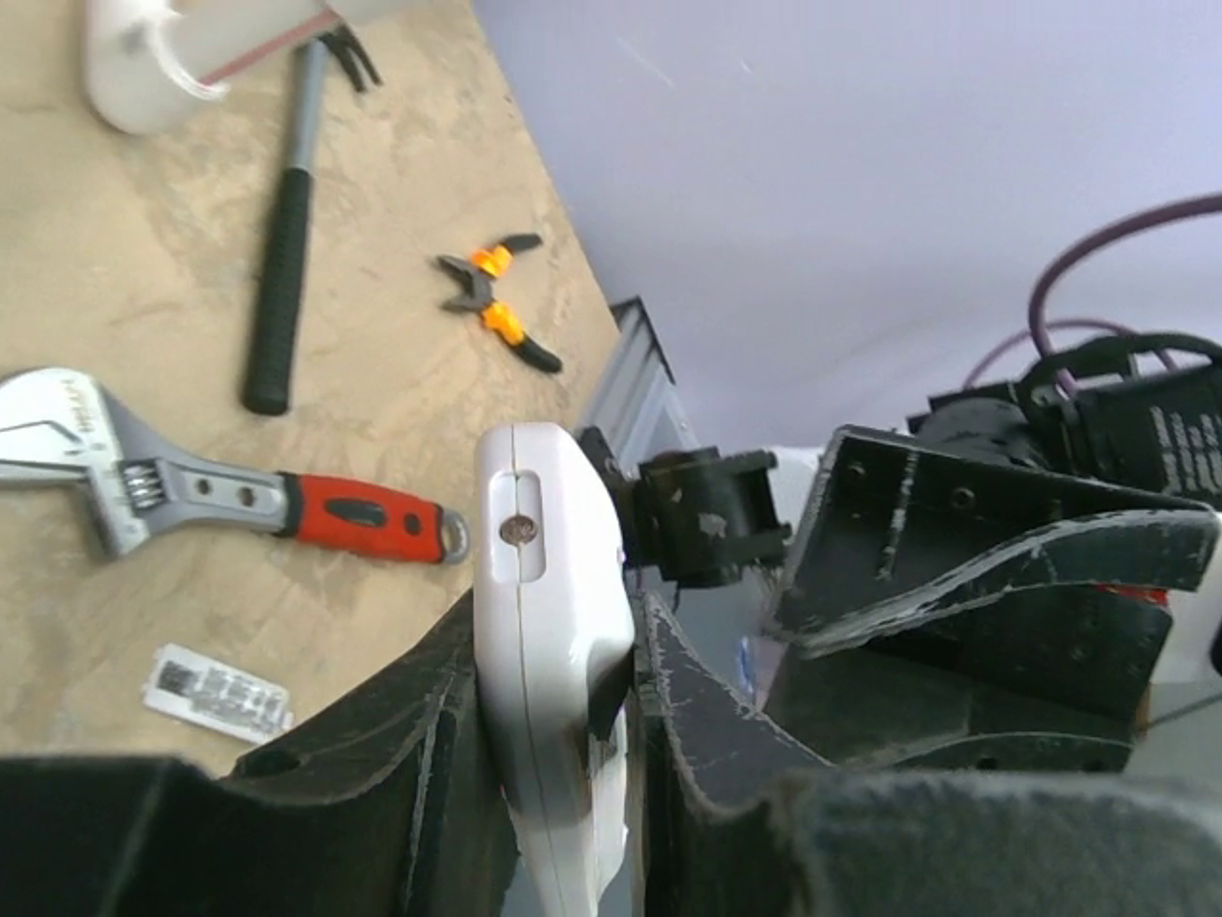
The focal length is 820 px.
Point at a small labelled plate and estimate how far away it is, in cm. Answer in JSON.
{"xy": [205, 692], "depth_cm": 31.1}
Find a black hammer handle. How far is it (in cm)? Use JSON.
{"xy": [266, 386], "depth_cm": 35.5}
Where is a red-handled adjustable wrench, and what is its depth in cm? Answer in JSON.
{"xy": [46, 430], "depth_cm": 26.5}
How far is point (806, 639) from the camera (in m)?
0.19
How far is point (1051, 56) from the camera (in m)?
0.60
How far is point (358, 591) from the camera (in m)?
0.40
